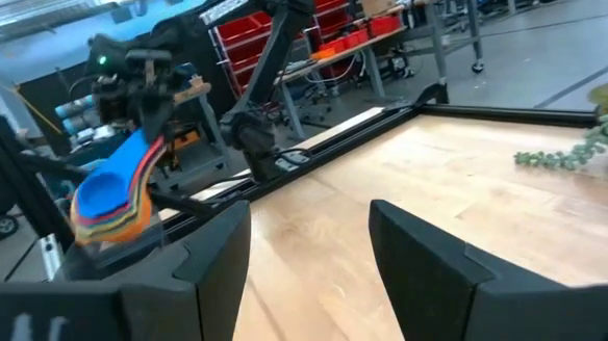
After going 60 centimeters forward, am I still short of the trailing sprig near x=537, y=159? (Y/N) N
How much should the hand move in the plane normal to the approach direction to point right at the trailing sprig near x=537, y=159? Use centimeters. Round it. It's 31 centimeters to the right and 9 centimeters down.
